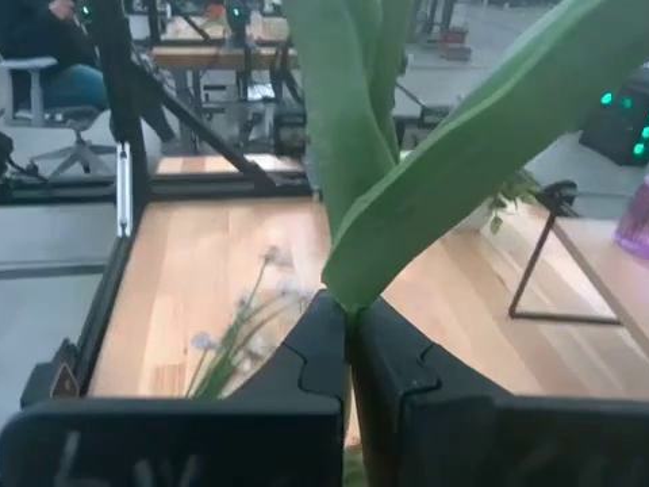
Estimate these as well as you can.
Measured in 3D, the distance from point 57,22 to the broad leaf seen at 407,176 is 255.0 cm.
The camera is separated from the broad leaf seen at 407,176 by 8.6 cm.
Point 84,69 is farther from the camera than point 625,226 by 167.6 cm.
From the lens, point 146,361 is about 46.8 cm away.
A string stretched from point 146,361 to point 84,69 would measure 219.2 cm.
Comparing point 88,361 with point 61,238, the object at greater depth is point 61,238.
